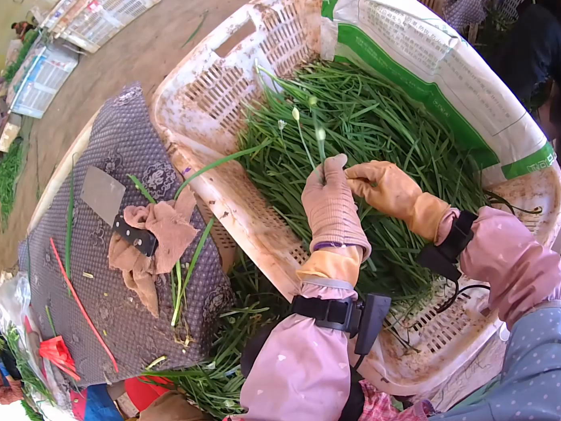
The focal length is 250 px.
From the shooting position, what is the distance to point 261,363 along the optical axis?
7.94 inches

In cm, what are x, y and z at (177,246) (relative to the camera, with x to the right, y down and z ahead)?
(-12.8, 4.5, 28.9)

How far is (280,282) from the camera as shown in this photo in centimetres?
29.8

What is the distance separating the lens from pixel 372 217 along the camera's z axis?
18.12 inches

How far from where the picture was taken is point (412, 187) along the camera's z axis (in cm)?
31.0

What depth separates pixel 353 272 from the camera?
0.245 meters

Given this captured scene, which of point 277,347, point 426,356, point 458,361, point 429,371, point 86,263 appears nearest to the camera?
point 277,347

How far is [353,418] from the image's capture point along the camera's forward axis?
254 mm

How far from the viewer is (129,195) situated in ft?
1.115

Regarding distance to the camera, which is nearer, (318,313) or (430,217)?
(318,313)

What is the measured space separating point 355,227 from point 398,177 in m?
0.122

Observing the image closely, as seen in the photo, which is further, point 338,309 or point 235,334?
point 235,334

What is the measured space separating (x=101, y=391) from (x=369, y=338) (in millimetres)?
958

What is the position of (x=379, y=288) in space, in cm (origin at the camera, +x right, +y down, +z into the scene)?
(20.7, 16.2, 46.9)

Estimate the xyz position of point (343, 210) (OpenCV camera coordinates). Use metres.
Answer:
(0.067, 0.000, 0.258)

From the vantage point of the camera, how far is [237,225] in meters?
0.318

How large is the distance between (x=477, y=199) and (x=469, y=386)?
1.936 ft

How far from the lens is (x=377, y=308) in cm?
23.3

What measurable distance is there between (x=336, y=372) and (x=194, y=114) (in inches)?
20.11

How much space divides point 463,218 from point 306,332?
0.784 ft

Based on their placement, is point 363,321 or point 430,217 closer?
point 363,321

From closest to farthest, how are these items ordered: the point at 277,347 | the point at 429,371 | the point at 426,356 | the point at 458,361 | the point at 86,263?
the point at 277,347, the point at 458,361, the point at 429,371, the point at 426,356, the point at 86,263

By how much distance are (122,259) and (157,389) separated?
554mm
